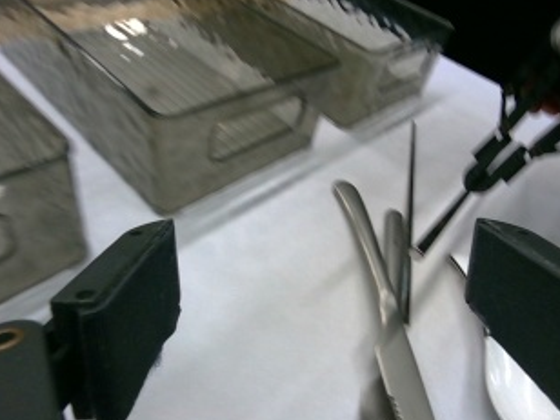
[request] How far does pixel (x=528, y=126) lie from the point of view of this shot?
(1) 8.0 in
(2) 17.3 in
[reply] (2)
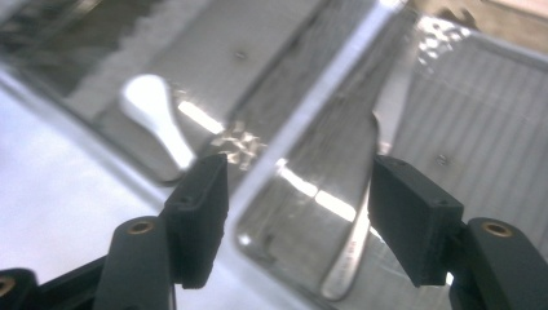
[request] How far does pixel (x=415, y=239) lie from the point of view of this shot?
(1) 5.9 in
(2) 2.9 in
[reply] (2)
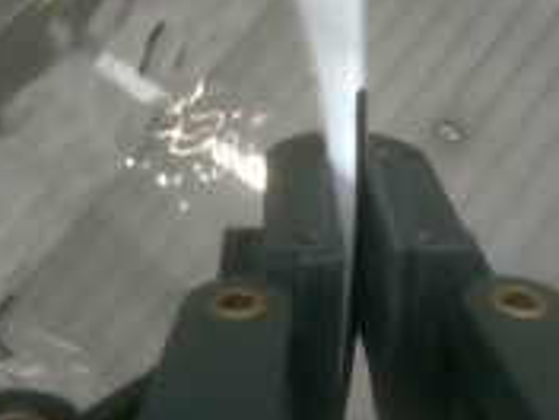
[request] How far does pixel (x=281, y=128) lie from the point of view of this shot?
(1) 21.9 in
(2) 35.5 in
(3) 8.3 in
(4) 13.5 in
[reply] (3)
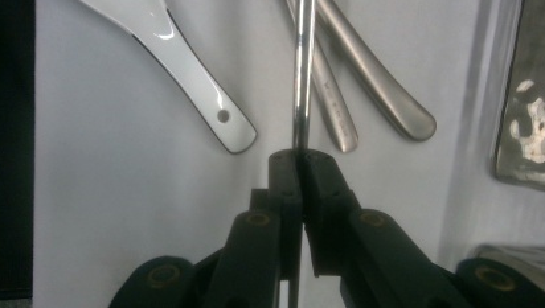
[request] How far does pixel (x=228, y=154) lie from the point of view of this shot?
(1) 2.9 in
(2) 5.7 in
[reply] (2)
